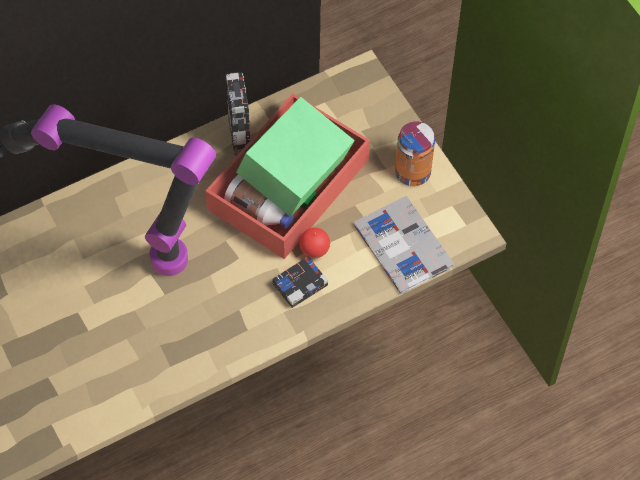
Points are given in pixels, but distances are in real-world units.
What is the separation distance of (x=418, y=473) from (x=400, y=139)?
3.660 ft

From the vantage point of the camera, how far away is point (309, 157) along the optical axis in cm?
347.3

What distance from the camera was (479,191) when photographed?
4.253m

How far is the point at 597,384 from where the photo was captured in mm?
4414

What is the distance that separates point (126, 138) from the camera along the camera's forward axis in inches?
123.94

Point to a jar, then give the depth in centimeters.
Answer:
(414, 154), 350.1 centimeters

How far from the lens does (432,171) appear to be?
362.9 cm

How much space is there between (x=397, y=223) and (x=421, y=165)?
0.130 meters

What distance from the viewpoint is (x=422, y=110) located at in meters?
4.828

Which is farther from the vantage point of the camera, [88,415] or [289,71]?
[289,71]

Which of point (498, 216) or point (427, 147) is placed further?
point (498, 216)

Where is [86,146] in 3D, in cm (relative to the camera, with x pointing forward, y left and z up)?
(318.8, 43.3, 17.3)

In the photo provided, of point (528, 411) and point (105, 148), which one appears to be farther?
point (528, 411)

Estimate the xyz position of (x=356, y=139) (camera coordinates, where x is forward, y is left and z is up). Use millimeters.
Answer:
(3596, -76, 210)

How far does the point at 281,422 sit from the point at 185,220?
953 mm

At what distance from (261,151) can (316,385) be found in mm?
1108

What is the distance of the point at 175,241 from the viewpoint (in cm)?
339.9

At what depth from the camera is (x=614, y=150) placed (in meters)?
3.459
